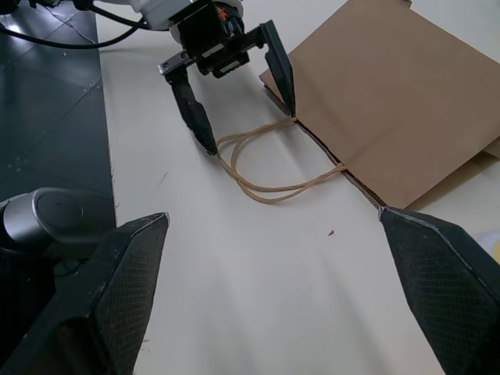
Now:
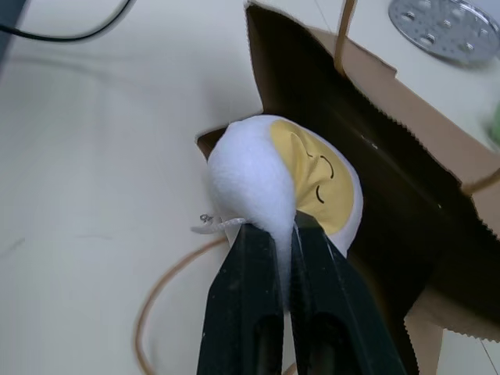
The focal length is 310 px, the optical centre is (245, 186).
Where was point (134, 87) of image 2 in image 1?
hidden
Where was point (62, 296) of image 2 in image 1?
[210, 201]
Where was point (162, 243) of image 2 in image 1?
[266, 155]
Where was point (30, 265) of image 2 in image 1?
[181, 187]
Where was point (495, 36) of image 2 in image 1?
out of view
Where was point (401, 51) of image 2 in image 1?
out of view
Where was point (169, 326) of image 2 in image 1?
[292, 204]
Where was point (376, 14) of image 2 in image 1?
out of view
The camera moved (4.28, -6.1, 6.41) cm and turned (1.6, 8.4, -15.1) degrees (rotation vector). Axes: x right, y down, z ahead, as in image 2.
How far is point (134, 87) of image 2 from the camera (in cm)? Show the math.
Match in image 1: hidden, so can't triangulate
Depth ≈ 29.2 cm
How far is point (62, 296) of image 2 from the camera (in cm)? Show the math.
Match in image 1: (210, 201)
Lens distortion: small
With the camera's turn undone = (210, 201) rotated by (-1.6, -8.4, 15.1) degrees = (159, 194)
Disparity in y = 194 - 296 = -102 px
Pixels from centre = 194 - 186 = 8 px
Depth = (focal length × move down - pixels from centre × move ahead) / disparity = (310 × (-6.1) - 8 × 6.41) / (-102) = (-1891 - 51.28) / (-102) = -1942.28 / (-102) = 19.0 cm
